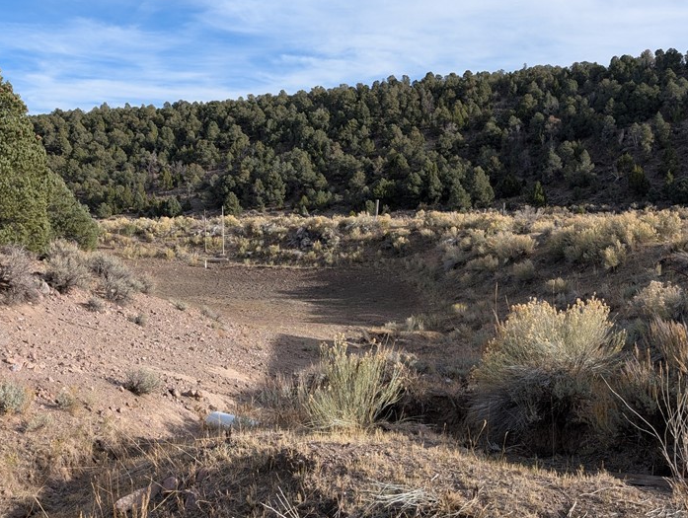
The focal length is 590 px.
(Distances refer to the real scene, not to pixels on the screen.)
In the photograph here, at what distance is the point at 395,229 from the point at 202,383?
19945mm

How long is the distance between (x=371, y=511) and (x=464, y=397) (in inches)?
142

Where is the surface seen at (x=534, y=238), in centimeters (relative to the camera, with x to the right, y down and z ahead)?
(673, -76, 2180)

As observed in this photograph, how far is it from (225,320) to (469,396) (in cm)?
896

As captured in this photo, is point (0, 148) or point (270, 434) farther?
point (0, 148)

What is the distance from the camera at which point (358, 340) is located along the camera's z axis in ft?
48.0

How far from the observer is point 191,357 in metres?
10.7

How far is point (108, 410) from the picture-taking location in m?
6.97

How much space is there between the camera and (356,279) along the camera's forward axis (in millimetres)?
24538

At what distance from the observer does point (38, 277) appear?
1092 centimetres

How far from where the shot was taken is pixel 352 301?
21.2 m

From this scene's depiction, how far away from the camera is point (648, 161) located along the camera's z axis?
4074 cm

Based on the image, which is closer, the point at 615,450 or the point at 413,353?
the point at 615,450

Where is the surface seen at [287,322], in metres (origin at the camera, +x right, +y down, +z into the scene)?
(-1.64, 1.81, 17.14)

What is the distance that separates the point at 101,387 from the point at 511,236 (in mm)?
16727

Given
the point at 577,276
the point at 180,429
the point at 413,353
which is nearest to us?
the point at 180,429

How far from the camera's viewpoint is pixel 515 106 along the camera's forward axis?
53.1m

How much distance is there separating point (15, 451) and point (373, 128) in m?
51.2

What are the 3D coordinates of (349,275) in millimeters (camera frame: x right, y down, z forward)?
(210, 690, 25137)

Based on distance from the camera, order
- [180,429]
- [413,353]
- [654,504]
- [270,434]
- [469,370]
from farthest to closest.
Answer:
1. [413,353]
2. [469,370]
3. [180,429]
4. [270,434]
5. [654,504]

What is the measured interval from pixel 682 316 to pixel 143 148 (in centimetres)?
5629

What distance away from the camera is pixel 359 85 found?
211 ft

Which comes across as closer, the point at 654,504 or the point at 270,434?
the point at 654,504
